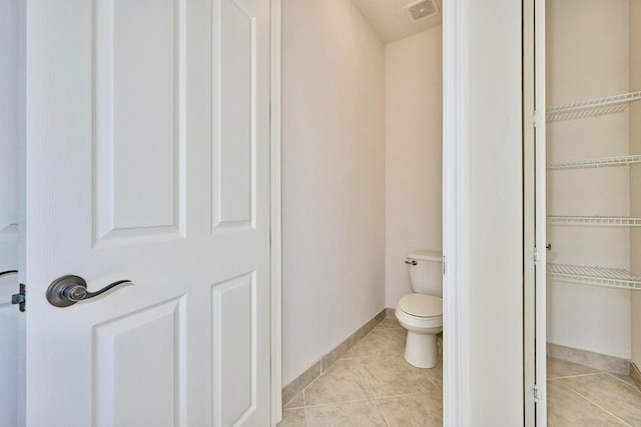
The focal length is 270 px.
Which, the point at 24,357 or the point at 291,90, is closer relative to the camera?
the point at 24,357

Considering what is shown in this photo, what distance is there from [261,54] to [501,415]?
182 cm

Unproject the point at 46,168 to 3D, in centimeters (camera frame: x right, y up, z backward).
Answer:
(-62, 10, -62)

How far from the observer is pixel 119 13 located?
0.75 meters

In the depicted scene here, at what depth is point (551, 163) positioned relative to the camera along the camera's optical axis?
155 cm

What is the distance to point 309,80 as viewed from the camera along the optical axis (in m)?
1.76

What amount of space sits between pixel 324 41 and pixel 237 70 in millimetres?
1018

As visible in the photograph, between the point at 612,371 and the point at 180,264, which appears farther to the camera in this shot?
the point at 612,371

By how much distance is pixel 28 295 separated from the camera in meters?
0.60

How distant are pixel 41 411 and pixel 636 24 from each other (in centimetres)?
303

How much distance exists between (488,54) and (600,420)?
1846 millimetres

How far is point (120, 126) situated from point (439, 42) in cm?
270

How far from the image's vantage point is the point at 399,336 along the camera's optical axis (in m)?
2.33

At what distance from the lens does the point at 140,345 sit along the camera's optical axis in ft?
2.64

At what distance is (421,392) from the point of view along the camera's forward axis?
5.31 feet

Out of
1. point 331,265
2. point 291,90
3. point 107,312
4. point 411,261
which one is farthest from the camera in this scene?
point 411,261

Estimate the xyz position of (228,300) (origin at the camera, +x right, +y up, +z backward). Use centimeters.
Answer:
(-37, -35, -111)

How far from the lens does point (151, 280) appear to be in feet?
2.74

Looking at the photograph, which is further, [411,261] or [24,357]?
[411,261]

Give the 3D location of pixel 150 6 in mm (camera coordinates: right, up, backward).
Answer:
(-513, 626, -825)

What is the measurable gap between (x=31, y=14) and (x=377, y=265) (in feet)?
8.21

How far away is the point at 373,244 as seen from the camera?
255 centimetres

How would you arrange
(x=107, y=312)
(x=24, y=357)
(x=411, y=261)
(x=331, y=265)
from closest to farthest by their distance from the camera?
(x=24, y=357) → (x=107, y=312) → (x=331, y=265) → (x=411, y=261)
